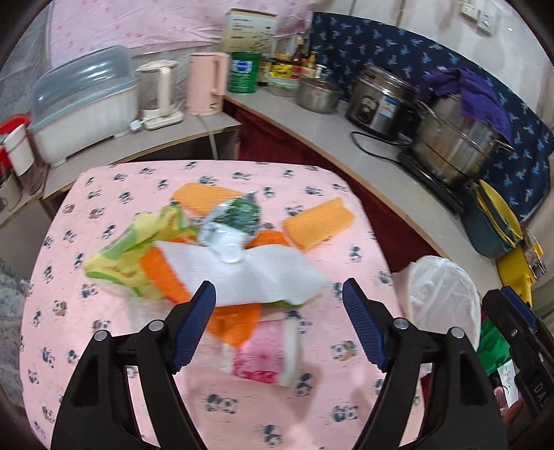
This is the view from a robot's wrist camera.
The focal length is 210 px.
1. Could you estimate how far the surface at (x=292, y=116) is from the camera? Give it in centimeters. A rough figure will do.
66 centimeters
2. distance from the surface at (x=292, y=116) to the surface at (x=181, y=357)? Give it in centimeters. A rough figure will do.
73 centimeters
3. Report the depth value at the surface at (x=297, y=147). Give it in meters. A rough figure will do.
0.62 meters
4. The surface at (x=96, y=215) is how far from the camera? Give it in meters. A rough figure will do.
0.30 meters
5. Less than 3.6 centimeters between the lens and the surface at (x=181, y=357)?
No
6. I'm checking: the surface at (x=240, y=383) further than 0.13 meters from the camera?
Yes
